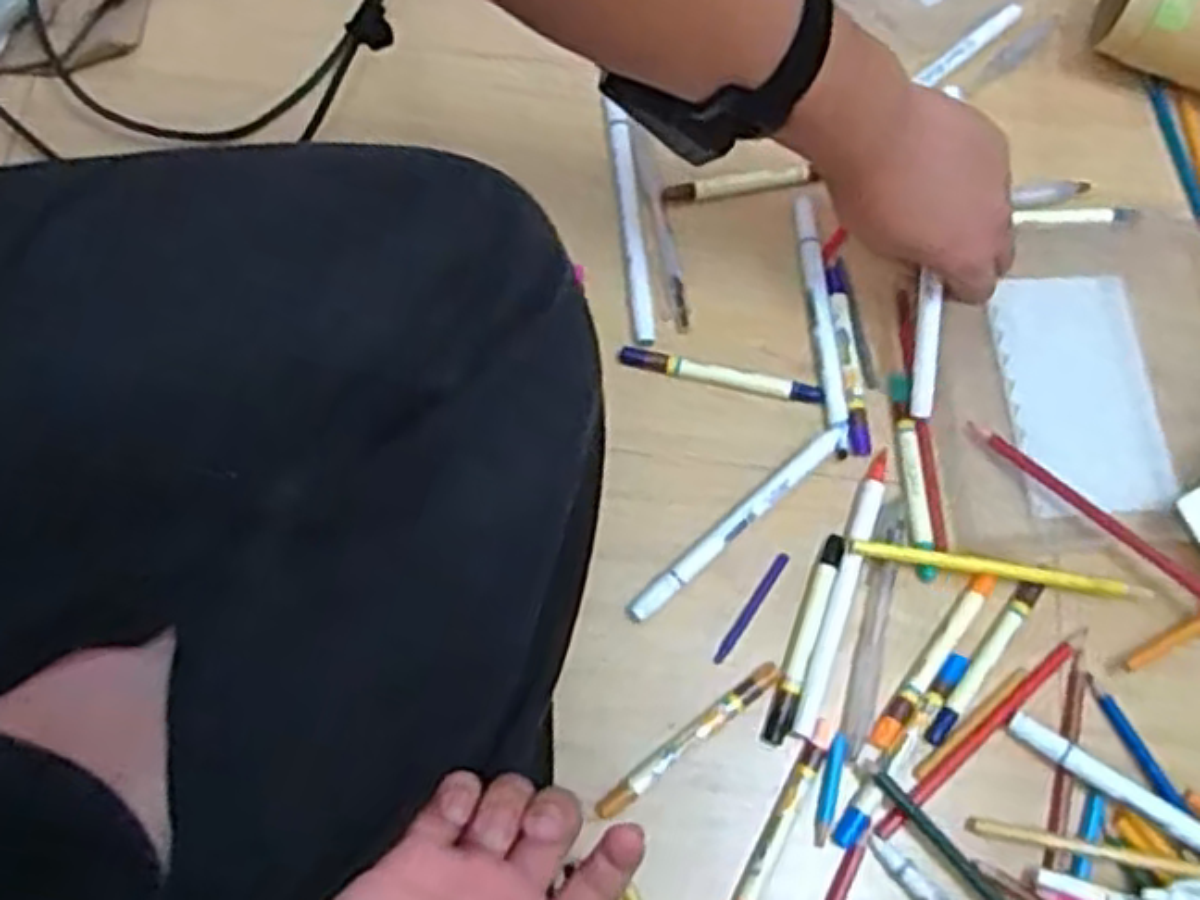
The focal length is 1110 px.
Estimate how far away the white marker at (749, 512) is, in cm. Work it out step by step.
Opposite edges: (628, 617), (845, 427)
Physical size parallel to the image plane: about 14.5 cm
Apparent size = sqrt((845 - 628)^2 + (617 - 427)^2) = 288 px
Distance = focal length * physical size / apparent size = 1110 * 14.5 / 288 = 55.9 cm
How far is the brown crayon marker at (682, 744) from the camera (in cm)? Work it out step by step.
Opposite edges: (596, 815), (777, 665)
Physical size parallel to the image plane: about 11.2 cm
Apparent size = sqrt((777 - 596)^2 + (815 - 665)^2) = 235 px
Distance = focal length * physical size / apparent size = 1110 * 11.2 / 235 = 52.9 cm
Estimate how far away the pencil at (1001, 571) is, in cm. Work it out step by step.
Opposite edges: (849, 546), (1151, 594)
Physical size parallel to the image plane: about 15.3 cm
Apparent size = sqrt((1151 - 849)^2 + (594 - 546)^2) = 306 px
Distance = focal length * physical size / apparent size = 1110 * 15.3 / 306 = 55.5 cm
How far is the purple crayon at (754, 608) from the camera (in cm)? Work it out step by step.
Opposite edges: (786, 554), (714, 664)
Physical size parallel to the image plane: about 6.5 cm
Apparent size = sqrt((786 - 714)^2 + (664 - 554)^2) = 131 px
Distance = focal length * physical size / apparent size = 1110 * 6.5 / 131 = 55.1 cm
